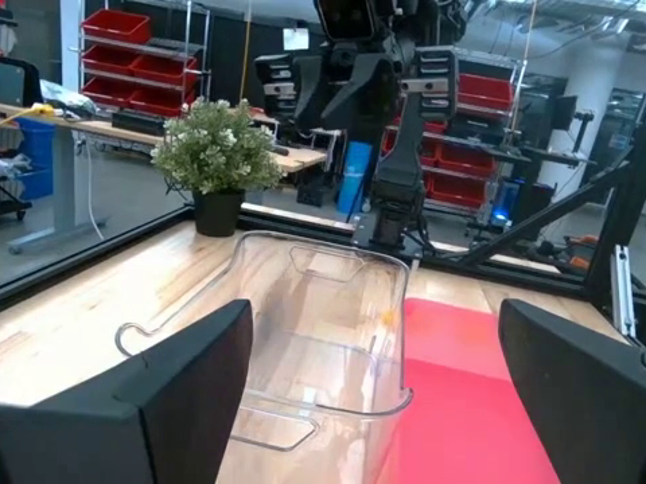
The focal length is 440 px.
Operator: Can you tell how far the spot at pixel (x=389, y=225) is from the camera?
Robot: Approximately 76.0 centimeters.
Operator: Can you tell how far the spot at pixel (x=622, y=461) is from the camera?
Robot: Approximately 6.6 centimeters.
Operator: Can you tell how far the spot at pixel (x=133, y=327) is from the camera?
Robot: Approximately 44.6 centimeters.
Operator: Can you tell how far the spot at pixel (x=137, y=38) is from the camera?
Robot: Approximately 323.8 centimeters.
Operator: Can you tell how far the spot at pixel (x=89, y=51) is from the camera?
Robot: Approximately 320.1 centimeters.
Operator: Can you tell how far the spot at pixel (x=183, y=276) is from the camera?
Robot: Approximately 58.0 centimeters.
